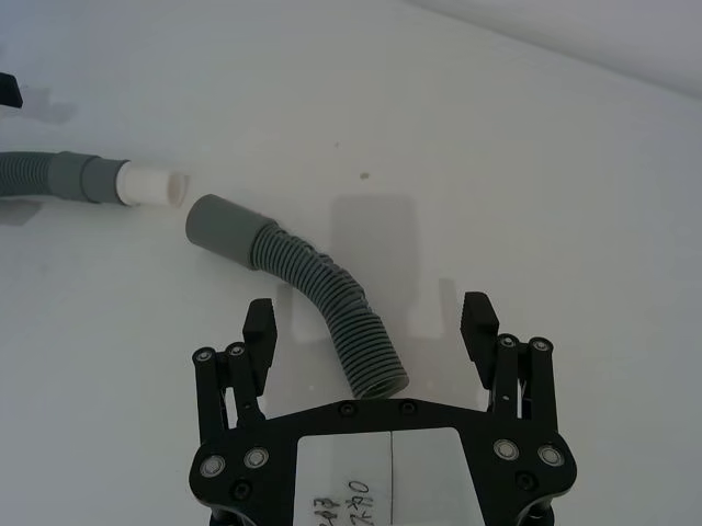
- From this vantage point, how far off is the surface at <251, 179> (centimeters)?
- approximately 24.3 cm
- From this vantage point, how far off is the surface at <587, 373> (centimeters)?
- approximately 19.2 cm
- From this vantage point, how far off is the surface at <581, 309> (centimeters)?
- approximately 20.5 cm
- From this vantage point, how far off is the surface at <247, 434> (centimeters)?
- approximately 11.1 cm
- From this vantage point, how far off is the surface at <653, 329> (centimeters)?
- approximately 20.0 cm
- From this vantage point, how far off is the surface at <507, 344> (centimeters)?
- approximately 15.1 cm
